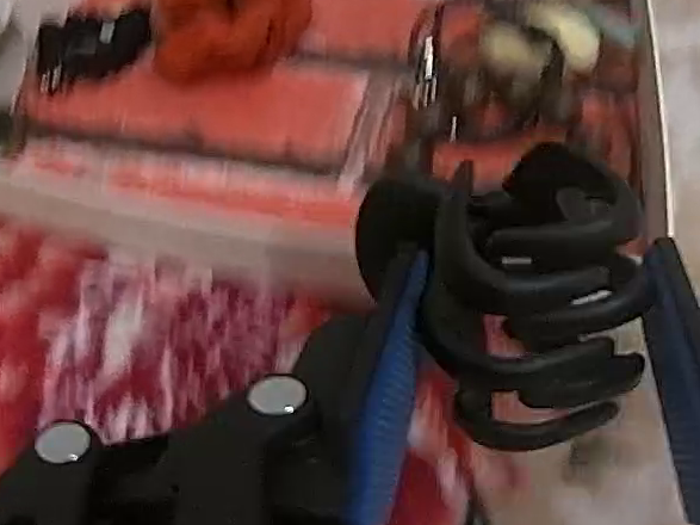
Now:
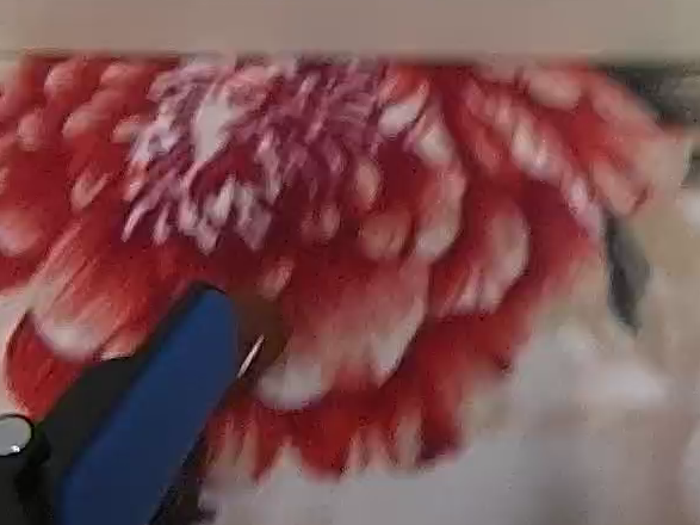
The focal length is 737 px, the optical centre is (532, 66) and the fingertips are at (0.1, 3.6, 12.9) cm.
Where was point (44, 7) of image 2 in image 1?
out of view
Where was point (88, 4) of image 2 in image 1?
[23, 193]
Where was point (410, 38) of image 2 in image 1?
[320, 268]
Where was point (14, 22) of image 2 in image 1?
out of view
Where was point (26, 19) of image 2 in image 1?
out of view
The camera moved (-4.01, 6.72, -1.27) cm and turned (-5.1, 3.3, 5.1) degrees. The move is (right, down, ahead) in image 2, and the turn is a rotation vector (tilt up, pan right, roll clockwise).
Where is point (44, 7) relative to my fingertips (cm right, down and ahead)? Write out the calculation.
Same point in image 1: out of view, so can't triangulate
Depth ≈ 23.3 cm
Right of the camera ≈ -18.4 cm
Down from the camera ≈ -2.2 cm
From the fingertips = (right, down, depth) - fingertips = (-18.4, -2.2, 23.3) - (0.1, 3.6, 12.9) = (-18.5, -5.8, 10.4) cm
Would the fingertips close on that exact spot? no
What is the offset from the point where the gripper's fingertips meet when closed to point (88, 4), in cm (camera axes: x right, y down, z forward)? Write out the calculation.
Same point in image 1: (23, 193)
Lens distortion: too large to triangulate
Depth ≈ 23.4 cm
Right of the camera ≈ -16.3 cm
Down from the camera ≈ -2.3 cm
From the fingertips = (right, down, depth) - fingertips = (-16.3, -2.3, 23.4) - (0.1, 3.6, 12.9) = (-16.4, -5.9, 10.5) cm
Would the fingertips close on that exact spot? no
